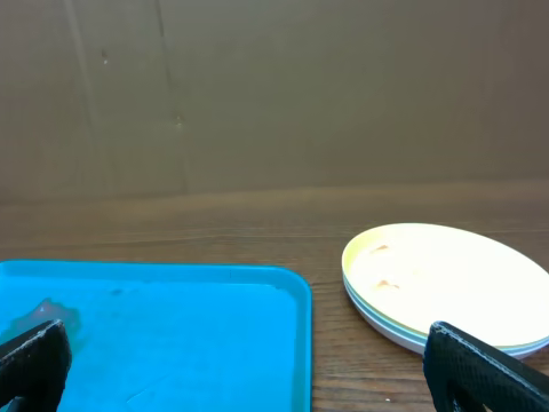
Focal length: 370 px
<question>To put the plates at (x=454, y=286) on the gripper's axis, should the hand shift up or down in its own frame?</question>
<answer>down</answer>
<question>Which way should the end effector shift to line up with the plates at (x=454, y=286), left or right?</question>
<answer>right</answer>
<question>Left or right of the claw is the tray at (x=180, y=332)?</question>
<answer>left</answer>
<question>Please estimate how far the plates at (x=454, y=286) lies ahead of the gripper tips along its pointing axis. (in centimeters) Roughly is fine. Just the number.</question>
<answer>22</answer>
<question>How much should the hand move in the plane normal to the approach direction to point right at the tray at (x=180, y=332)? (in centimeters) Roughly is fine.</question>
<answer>6 to the left and 18 down</answer>
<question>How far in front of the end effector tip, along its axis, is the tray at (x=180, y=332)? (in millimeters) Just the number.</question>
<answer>194</answer>
